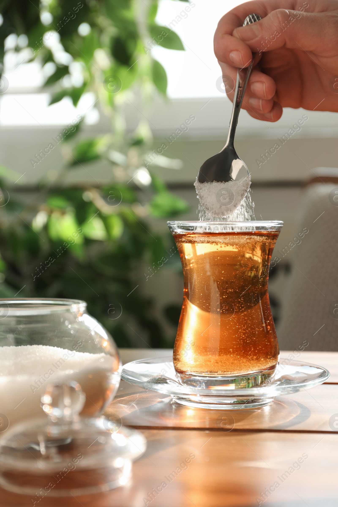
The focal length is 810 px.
The point at column 239, row 403: less than 0.2 m from camera?
[A] No
[B] Yes
-> [A]
Looking at this photo, is the spoon handle or the glass saucer farther from where the picture was taken?
[A] the spoon handle
[B] the glass saucer
-> [A]
How far into the scene is the turkish tea glass, counting from the camera?
[A] 0.714 m
[B] 0.408 m
[C] 1.249 m
-> [B]
I want to know how far the point at column 2, row 343 is from the camera.
[A] 0.656 m
[B] 0.354 m
-> [B]
I need to know if the point at column 221, row 345 is closer than 0.2 m to the camera.
[A] No
[B] Yes
-> [A]
